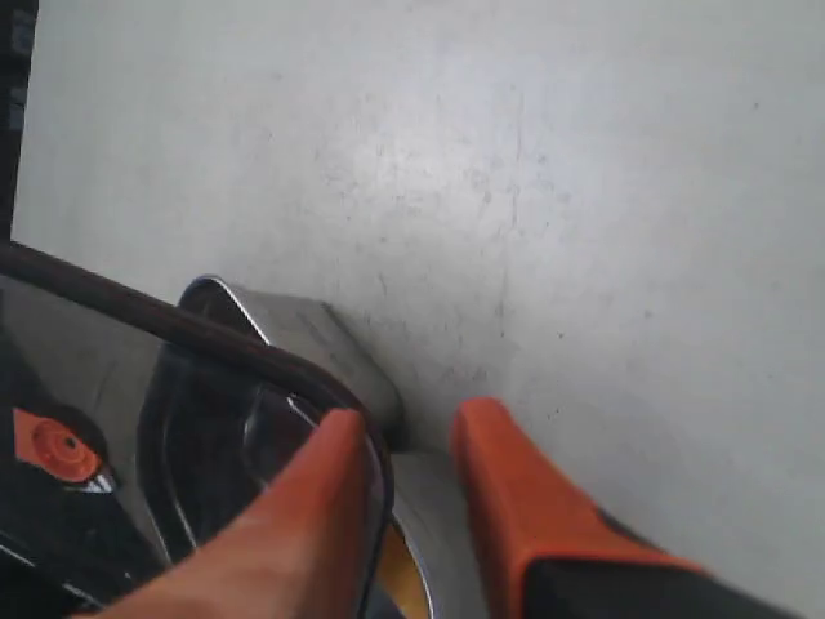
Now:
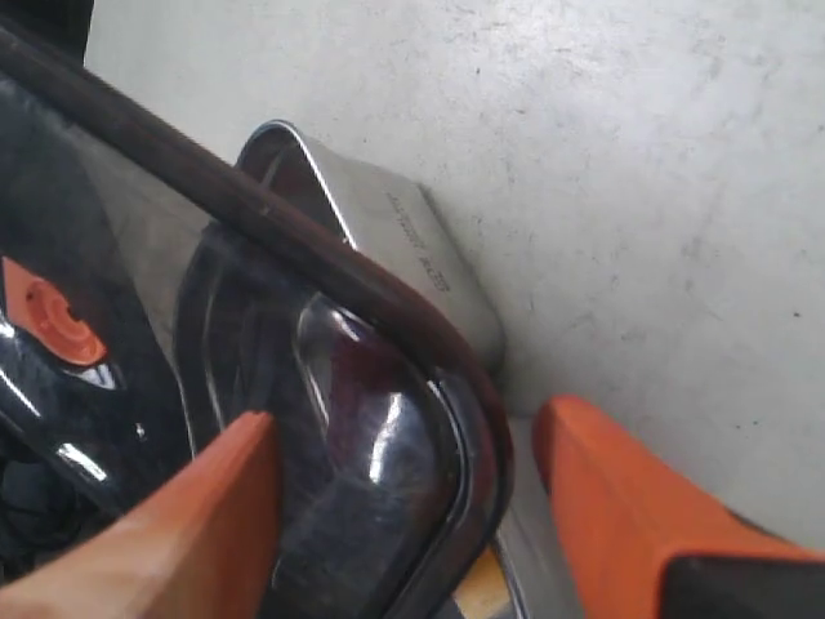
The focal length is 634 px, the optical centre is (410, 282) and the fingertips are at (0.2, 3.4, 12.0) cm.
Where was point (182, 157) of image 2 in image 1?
[147, 308]
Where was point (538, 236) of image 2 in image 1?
[408, 322]
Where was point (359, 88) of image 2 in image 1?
[265, 240]
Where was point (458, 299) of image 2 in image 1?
[360, 378]
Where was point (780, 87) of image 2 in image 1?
[522, 204]
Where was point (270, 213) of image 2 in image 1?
[211, 334]
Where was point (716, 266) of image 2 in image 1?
[514, 318]
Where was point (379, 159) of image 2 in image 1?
[288, 289]
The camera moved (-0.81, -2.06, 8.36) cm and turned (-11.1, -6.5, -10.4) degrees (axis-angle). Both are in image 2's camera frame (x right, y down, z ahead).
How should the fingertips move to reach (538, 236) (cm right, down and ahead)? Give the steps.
Match in image 1: (408, 322)
Lens distortion: small
With the camera's turn undone = (408, 322) rotated by (11.1, 6.5, 10.4) degrees = (484, 205)
Shift in x = 484 - 538 = -54 px
Pixels from centre = 484 - 410 = 74 px
Depth = (focal length · move right - pixels from centre · move ahead) / shift = (634 · (-0.81) - 74 · 8.36) / (-54) = (-513.54 - 618.64) / (-54) = -1132.18 / (-54) = 21.0 cm
Right of the camera = (x - centre x) · depth / focal length = (538 - 410) · 21.0 / 634 = 4.2 cm
Down from the camera = (y - centre y) · depth / focal length = (236 - 282) · 21.0 / 634 = -1.5 cm
From the fingertips = (right, down, depth) - fingertips = (4.2, -1.5, 21.0) - (0.2, 3.4, 12.0) = (4.0, -4.9, 9.0) cm
Between the fingers? no
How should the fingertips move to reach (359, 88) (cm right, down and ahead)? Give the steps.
Match in image 1: (265, 240)
Lens distortion: small
With the camera's turn undone = (265, 240) rotated by (11.1, 6.5, 10.4) degrees = (356, 96)
Shift in y = 96 - 88 = 8 px, too small to triangulate
Estimated depth ≈ 30.7 cm
Right of the camera = (x - centre x) · depth / focal length = (359 - 410) · 30.7 / 634 = -2.5 cm
Down from the camera = (y - centre y) · depth / focal length = (88 - 282) · 30.7 / 634 = -9.4 cm
From the fingertips = (right, down, depth) - fingertips = (-2.5, -9.4, 30.7) - (0.2, 3.4, 12.0) = (-2.7, -12.8, 18.7) cm
Between the fingers? no
